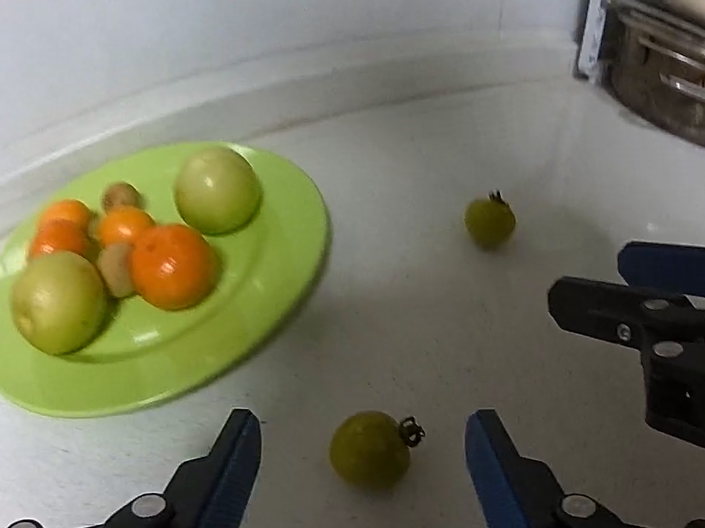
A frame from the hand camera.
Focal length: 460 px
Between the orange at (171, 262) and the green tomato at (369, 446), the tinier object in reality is the green tomato.
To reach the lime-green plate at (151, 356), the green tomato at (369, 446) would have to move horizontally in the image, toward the left.
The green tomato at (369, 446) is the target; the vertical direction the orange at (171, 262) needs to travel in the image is down.
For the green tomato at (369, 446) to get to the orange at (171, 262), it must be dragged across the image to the left.
